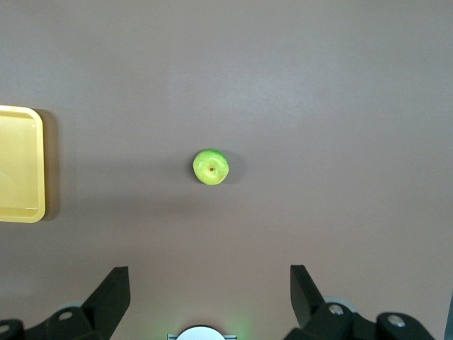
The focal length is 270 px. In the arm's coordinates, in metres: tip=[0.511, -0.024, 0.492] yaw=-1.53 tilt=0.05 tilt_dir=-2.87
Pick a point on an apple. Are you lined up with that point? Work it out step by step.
Apple: pixel (211, 168)
Where the gripper would land: (218, 166)
Error right in the picture ≈ -0.016 m
Error up in the picture ≈ -0.005 m
Picture right, in the arm's axes = (cos(yaw), sin(yaw)) = (cos(-1.53), sin(-1.53)) = (0.041, -0.999)
Picture up, in the arm's axes = (-sin(yaw), cos(yaw)) = (0.999, 0.041)
Move = error right × picture right + error up × picture up = -0.016 × (0.041, -0.999) + (-0.005) × (0.999, 0.041) = (-0.006, 0.016) m
Target = tip + move = (0.511, -0.024) + (-0.006, 0.016) = (0.505, -0.008) m
Distance to move = √((-0.006)² + 0.016²) = 0.017 m
Lined up (within 0.02 m)? 0.017 < 0.02, so yes
